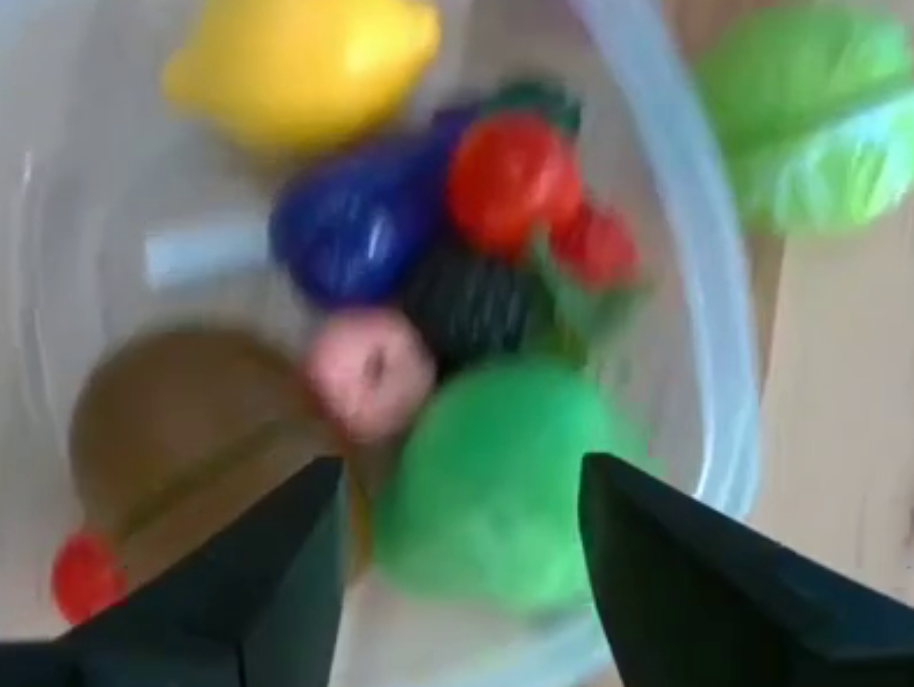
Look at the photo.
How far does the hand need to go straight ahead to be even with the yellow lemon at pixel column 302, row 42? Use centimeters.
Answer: 6.7 cm
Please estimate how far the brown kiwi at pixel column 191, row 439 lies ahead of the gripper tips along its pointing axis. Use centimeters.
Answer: 2.6 cm
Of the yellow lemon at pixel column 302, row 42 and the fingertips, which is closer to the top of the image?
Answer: The yellow lemon at pixel column 302, row 42
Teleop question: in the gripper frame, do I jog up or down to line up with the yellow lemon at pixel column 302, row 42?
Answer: Up
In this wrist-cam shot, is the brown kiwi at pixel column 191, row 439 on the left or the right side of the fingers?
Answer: Left
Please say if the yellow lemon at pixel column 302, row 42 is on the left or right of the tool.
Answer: Left
